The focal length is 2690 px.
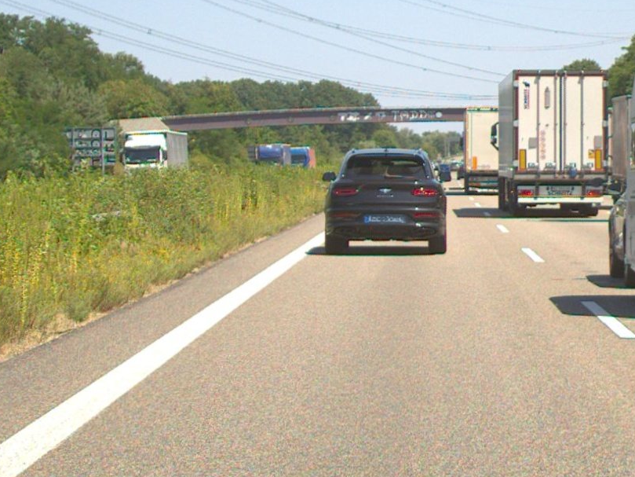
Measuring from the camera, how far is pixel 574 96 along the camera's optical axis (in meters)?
72.0

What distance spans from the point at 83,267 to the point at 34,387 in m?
10.6

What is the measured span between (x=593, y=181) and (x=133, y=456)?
58737mm

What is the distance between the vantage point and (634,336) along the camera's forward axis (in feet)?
74.8

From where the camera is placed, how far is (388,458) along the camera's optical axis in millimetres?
13768

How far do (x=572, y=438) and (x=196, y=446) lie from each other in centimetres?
202

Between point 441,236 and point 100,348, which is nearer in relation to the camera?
point 100,348

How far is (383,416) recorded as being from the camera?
622 inches

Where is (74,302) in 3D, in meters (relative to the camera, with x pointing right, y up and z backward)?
(-2.37, -0.62, -26.42)

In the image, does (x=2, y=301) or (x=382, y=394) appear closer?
(x=382, y=394)

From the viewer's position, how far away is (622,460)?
44.8ft

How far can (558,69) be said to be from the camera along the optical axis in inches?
2836

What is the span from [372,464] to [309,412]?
2.66 m

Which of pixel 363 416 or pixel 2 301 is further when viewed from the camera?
pixel 2 301

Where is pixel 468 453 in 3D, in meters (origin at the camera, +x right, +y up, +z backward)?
(0.78, -1.10, -13.90)

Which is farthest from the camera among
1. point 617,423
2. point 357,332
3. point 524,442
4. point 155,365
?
point 357,332

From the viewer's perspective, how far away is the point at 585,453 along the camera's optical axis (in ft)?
45.5

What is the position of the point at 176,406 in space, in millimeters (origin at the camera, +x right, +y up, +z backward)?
(-862, -1016, -16506)

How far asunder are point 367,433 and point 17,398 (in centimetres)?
305

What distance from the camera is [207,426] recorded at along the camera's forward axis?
1523 centimetres

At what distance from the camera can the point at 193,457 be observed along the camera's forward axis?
13829 millimetres

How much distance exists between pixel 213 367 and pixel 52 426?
445cm

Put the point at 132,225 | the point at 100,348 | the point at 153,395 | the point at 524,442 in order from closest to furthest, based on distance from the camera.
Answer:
1. the point at 524,442
2. the point at 153,395
3. the point at 100,348
4. the point at 132,225
